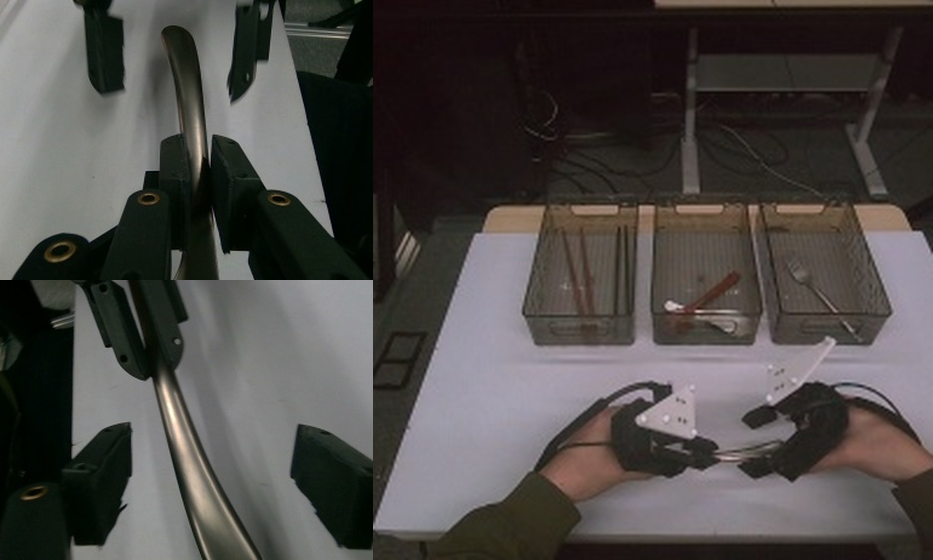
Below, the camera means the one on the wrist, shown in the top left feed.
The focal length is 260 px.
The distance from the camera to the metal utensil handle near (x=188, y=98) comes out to 4.3 in.
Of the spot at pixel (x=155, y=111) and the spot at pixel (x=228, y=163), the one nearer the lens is the spot at pixel (x=228, y=163).
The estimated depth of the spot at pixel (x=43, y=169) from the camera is 5.9 in.
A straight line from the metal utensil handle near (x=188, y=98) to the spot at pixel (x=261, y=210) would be 2.3 in long.
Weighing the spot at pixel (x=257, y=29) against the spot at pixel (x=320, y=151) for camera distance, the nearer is the spot at pixel (x=257, y=29).
